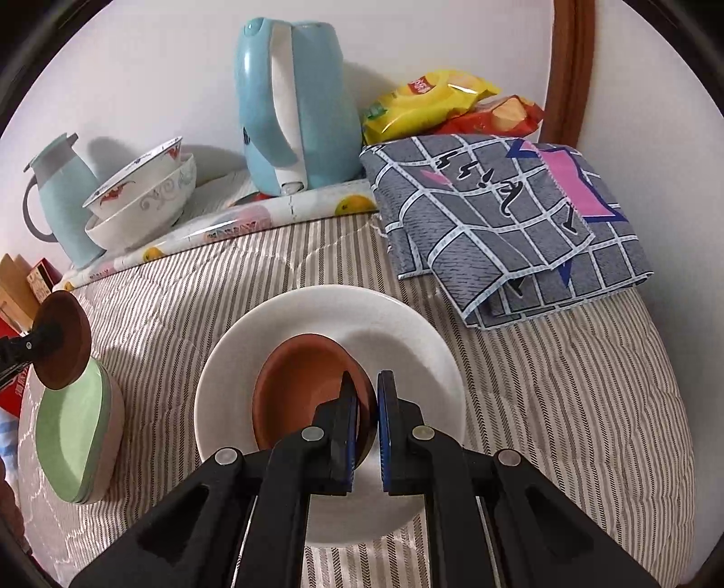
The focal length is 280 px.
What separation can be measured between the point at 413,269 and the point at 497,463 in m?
0.16

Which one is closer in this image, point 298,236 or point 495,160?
point 495,160

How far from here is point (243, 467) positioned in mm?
63

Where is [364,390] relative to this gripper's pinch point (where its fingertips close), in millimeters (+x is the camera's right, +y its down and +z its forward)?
(-2, -5, -25)

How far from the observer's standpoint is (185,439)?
6.04 inches

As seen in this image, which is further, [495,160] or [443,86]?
[443,86]

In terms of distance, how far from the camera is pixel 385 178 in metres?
0.20

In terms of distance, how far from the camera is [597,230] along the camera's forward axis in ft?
0.63

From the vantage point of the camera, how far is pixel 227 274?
9.45 inches

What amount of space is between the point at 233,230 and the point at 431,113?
0.26 meters

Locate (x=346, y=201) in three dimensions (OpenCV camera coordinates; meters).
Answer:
(-0.020, -0.102, 0.252)

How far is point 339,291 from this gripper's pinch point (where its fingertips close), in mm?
49

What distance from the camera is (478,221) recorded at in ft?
0.59

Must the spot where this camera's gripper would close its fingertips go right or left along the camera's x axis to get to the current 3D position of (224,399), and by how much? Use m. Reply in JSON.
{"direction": "left", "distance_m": 0.072}

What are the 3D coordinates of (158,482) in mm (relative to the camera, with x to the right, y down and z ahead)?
(-155, 129, 131)

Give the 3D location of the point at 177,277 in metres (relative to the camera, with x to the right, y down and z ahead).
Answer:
(-0.202, -0.033, 0.246)

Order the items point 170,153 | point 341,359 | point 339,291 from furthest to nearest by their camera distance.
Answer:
point 170,153, point 339,291, point 341,359

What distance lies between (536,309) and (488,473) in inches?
6.72

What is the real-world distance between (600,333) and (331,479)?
0.782 feet

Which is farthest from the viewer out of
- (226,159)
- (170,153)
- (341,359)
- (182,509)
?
(226,159)

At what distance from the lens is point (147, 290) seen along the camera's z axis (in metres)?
0.24

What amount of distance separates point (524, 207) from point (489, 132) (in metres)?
0.10

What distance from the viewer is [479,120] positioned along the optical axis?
23.9cm

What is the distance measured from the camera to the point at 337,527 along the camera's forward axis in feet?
0.28

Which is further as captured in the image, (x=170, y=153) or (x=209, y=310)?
(x=170, y=153)

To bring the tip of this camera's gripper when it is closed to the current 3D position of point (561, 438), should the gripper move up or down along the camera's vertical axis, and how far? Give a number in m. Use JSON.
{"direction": "down", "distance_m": 0.050}

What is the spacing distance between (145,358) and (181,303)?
6.5 cm
